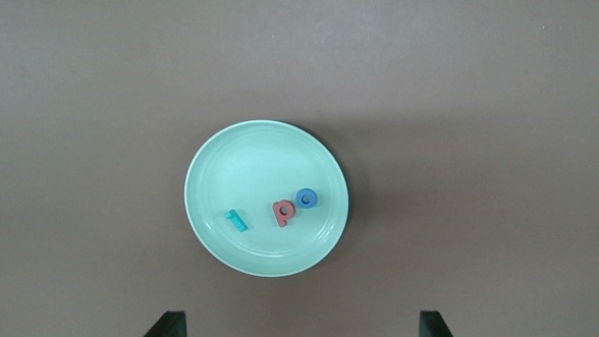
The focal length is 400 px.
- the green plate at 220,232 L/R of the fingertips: left
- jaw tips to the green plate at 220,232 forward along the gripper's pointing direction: 0.336 meters
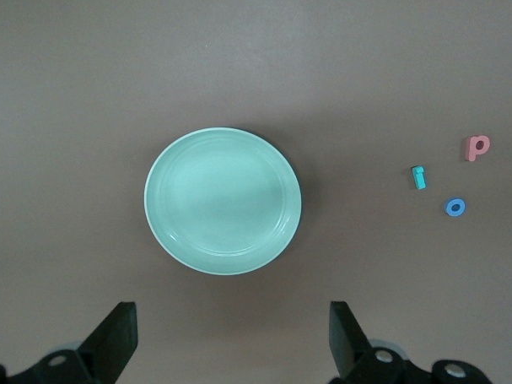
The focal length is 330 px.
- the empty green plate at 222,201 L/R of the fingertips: left
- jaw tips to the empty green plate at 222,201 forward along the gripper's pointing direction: 0.272 meters
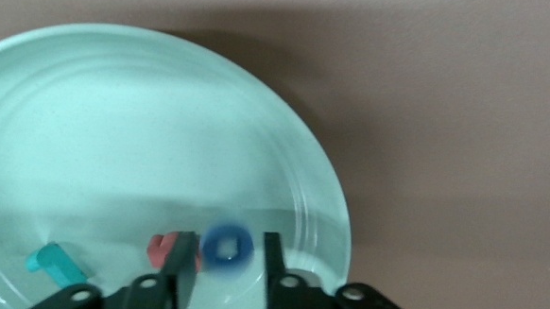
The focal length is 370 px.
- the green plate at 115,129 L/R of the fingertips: left
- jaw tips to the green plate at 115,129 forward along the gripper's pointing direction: 0.006 meters
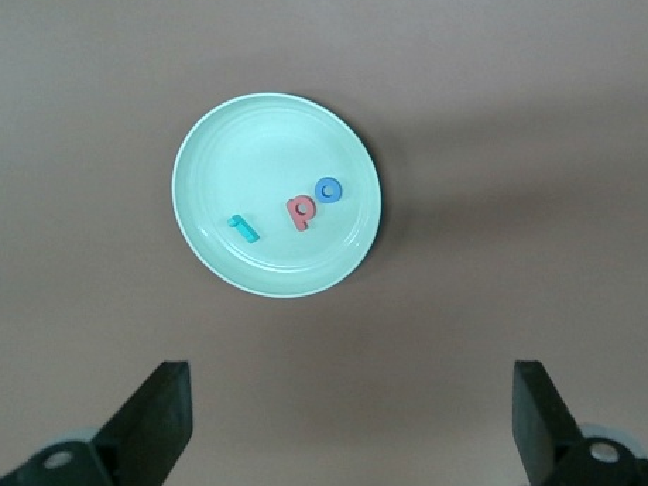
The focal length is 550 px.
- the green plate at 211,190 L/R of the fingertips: left
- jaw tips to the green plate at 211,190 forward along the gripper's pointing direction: 0.369 meters
